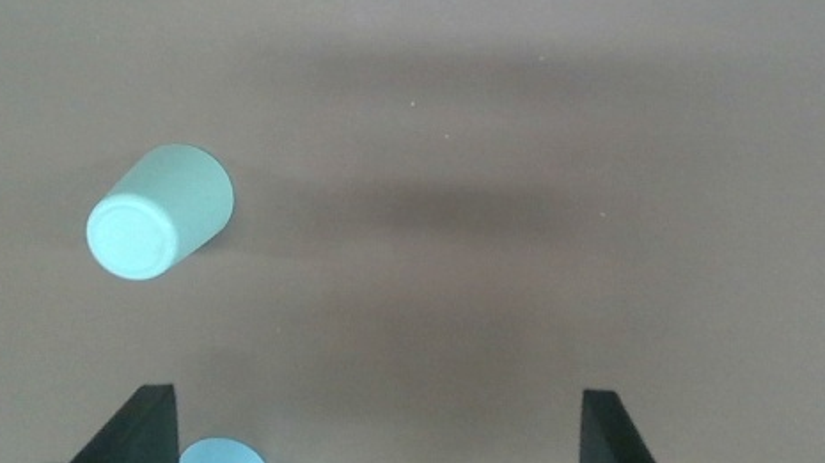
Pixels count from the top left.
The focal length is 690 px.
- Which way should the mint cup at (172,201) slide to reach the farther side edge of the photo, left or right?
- Right.
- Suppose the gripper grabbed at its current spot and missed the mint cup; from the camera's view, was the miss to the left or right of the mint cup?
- Right.
